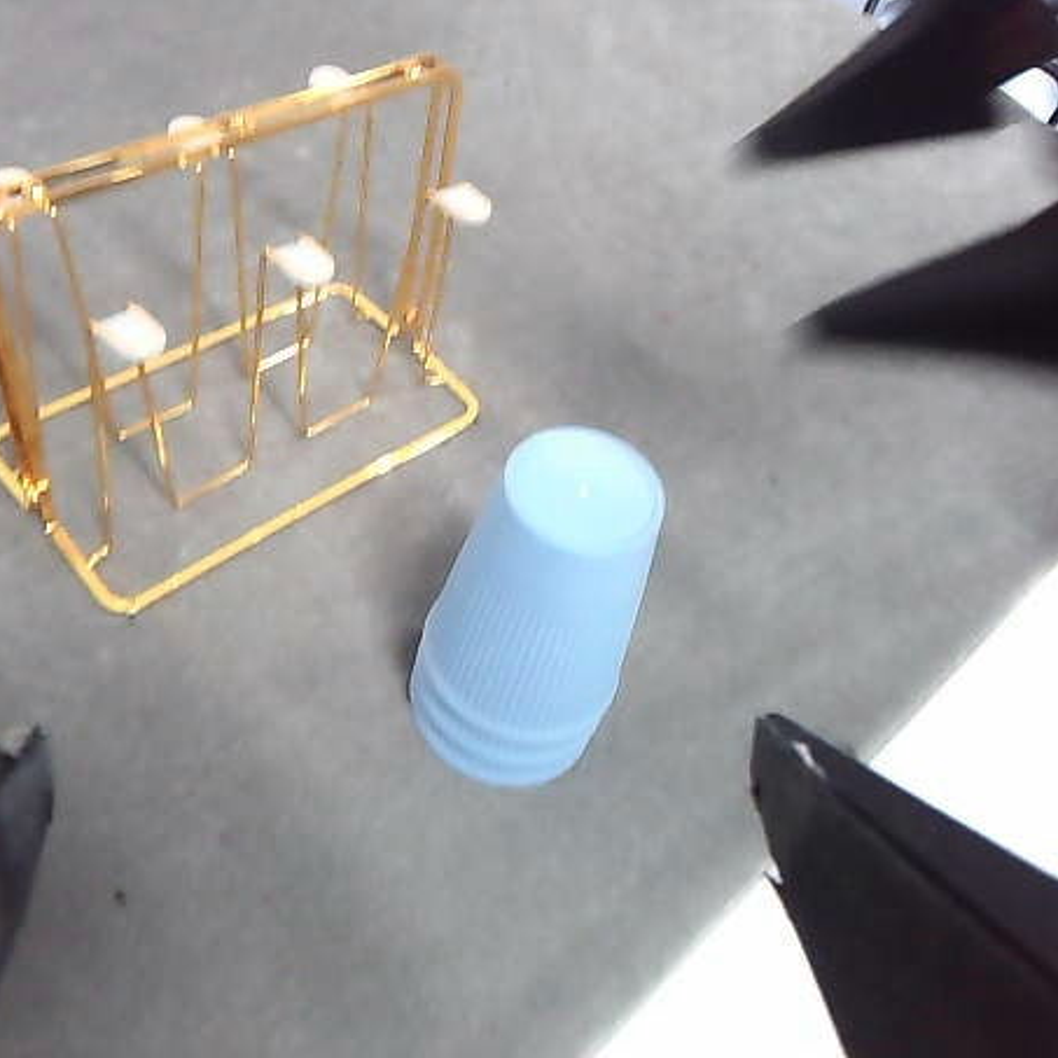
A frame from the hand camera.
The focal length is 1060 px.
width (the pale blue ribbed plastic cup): 2.8 in
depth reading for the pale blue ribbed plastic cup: 14.9 in
